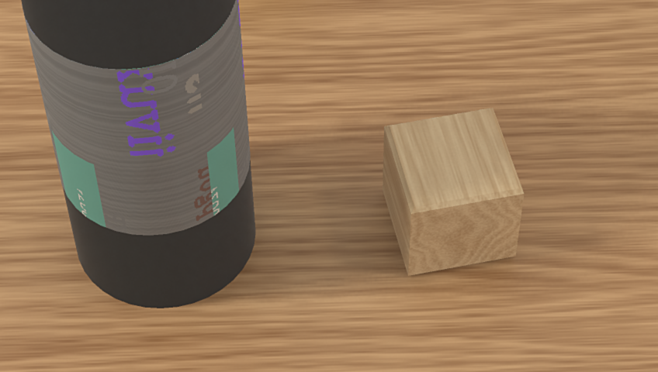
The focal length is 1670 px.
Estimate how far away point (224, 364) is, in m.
0.524
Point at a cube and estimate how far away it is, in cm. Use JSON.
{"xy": [451, 191], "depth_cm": 51.9}
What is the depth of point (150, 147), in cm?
47.3
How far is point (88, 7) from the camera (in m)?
0.428
